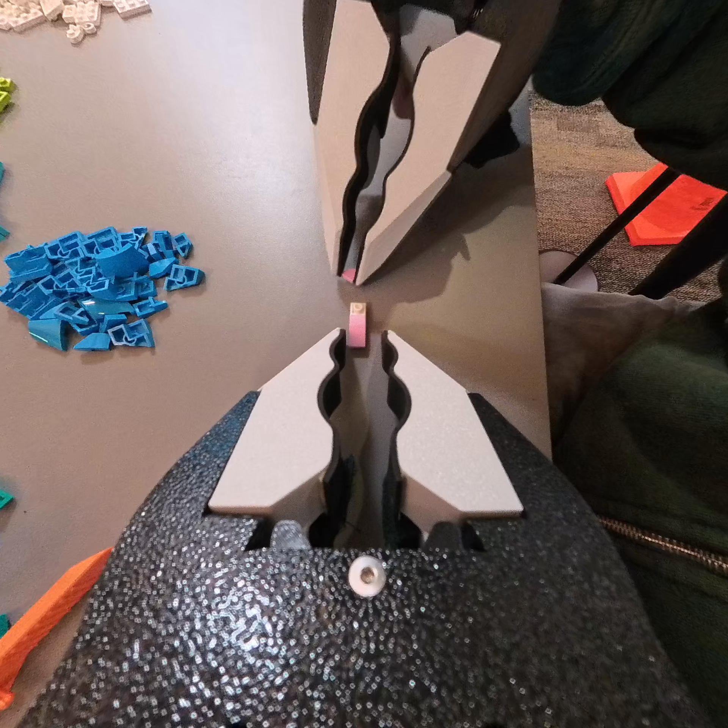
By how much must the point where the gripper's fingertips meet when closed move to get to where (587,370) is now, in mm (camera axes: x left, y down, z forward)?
(-184, 21, 100)

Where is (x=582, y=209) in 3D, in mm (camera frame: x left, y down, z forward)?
(-772, -546, 1076)

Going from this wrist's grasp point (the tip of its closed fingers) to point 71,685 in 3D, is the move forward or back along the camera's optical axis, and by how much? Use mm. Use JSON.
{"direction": "back", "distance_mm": 110}

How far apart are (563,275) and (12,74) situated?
1.090 metres

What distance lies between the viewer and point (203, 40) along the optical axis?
237 millimetres

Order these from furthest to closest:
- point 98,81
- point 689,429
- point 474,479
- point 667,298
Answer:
1. point 667,298
2. point 98,81
3. point 689,429
4. point 474,479

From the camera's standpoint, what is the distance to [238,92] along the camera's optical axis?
0.218 metres

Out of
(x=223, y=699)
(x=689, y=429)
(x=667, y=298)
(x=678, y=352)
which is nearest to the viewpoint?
(x=223, y=699)

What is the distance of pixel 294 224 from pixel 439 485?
0.168 meters

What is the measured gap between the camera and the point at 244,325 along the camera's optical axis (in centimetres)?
16.0

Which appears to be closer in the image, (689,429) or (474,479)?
(474,479)

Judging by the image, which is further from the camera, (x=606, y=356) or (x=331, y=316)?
(x=606, y=356)

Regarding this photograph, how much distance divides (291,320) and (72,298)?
0.113 metres

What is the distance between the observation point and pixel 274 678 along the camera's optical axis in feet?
0.131

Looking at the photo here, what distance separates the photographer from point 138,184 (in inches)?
7.47

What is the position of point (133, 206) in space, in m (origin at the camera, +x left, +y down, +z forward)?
(0.139, -0.095, 0.184)

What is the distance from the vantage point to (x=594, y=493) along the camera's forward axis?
0.535ft

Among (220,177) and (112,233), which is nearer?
(112,233)

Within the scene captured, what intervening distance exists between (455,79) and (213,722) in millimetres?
177

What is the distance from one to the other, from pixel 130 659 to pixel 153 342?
14.5cm

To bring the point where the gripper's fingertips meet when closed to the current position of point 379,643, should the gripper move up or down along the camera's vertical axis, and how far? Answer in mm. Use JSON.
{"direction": "down", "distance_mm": 54}

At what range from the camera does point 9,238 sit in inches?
6.89

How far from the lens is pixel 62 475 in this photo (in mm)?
135

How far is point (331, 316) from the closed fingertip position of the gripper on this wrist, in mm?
23

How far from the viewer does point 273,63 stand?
22.9 centimetres

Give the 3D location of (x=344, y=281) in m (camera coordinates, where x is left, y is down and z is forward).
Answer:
(0.011, -0.046, 0.169)

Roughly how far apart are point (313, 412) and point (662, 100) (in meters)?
0.254
